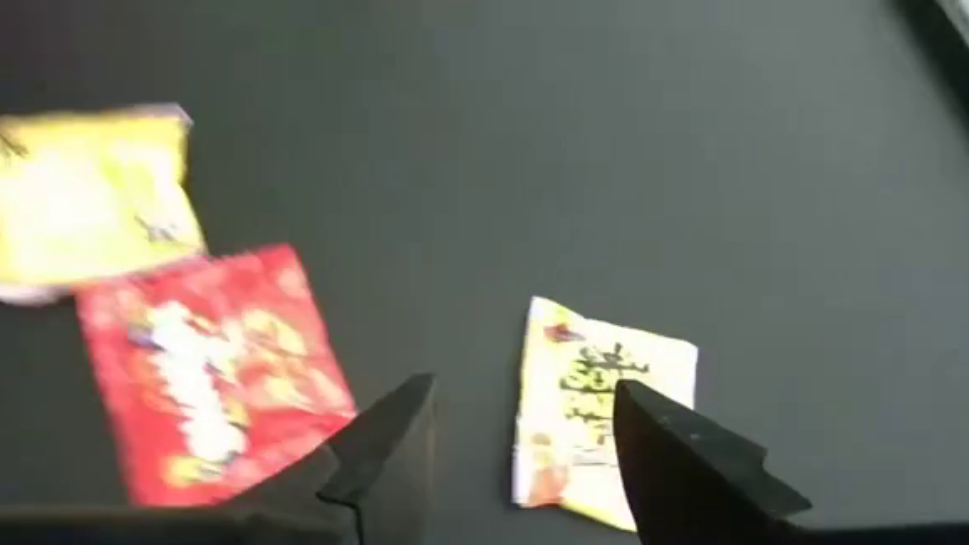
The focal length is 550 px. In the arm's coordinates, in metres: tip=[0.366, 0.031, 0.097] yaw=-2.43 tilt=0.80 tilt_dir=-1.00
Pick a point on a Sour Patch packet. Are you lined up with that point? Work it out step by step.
Sour Patch packet: at (228, 399)
Where the gripper would land, going straight down: (469, 467)
Error right in the image ~ -0.086 m
Error up in the image ~ 0.018 m
Image right, in the arm's axes = (cos(yaw), sin(yaw)) = (cos(-2.43), sin(-2.43)) = (-0.757, -0.653)
Image up, in the arm's axes = (-sin(yaw), cos(yaw)) = (0.653, -0.757)
Move = error right * image right + error up * image up = -0.086 * (-0.757, -0.653) + 0.018 * (0.653, -0.757) = (0.077, 0.043) m
Goal = tip + move = (0.366, 0.031) + (0.077, 0.043) = (0.443, 0.074) m
Length of the move = sqrt(0.077**2 + 0.043**2) = 0.088 m
Lined up (within 0.02 m)? 0.088 >= 0.02, so no
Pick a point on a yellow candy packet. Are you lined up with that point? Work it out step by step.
Yellow candy packet: at (585, 352)
Where the gripper would land, going straight down: (469, 467)
Error right in the image ~ 0.046 m
Error up in the image ~ 0.046 m
Image right, in the arm's axes = (cos(yaw), sin(yaw)) = (cos(-2.43), sin(-2.43)) = (-0.757, -0.653)
Image up, in the arm's axes = (-sin(yaw), cos(yaw)) = (0.653, -0.757)
Move = error right * image right + error up * image up = 0.046 * (-0.757, -0.653) + 0.046 * (0.653, -0.757) = (-0.005, -0.065) m
Goal = tip + move = (0.366, 0.031) + (-0.005, -0.065) = (0.361, -0.034) m
Length of the move = sqrt((-0.005)**2 + (-0.065)**2) = 0.065 m
Lined up (within 0.02 m)? 0.065 >= 0.02, so no
